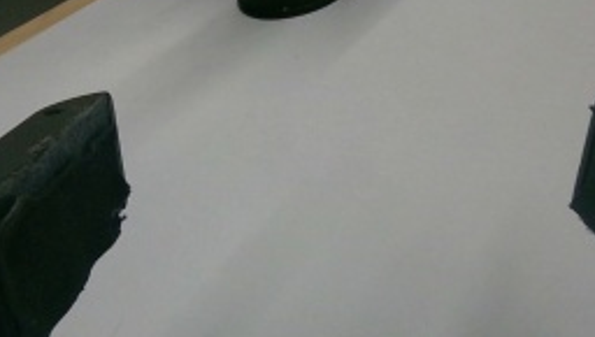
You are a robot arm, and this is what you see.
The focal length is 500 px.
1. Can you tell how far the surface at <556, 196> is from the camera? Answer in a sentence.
The camera sees the surface at <556, 196> at a depth of 7.0 in.
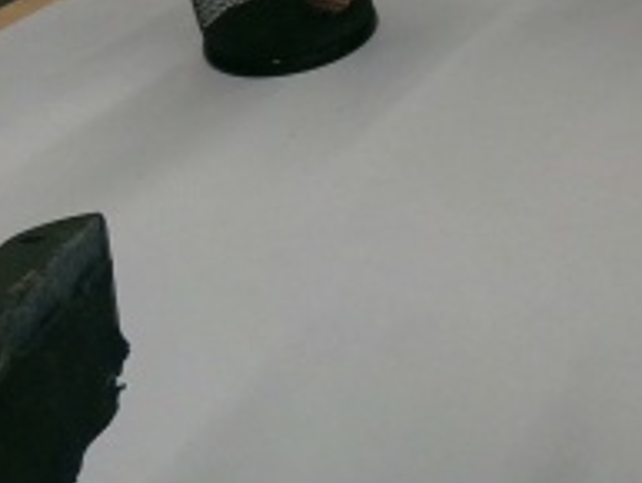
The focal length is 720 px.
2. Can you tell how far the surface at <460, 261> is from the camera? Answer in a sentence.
The camera sees the surface at <460, 261> at a depth of 8.3 in.
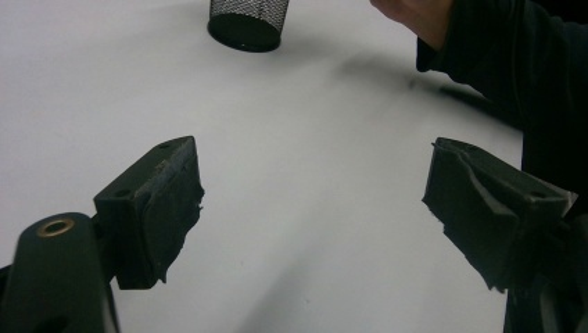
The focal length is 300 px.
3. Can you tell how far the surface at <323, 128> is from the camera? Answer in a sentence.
The camera sees the surface at <323, 128> at a depth of 10.2 in.
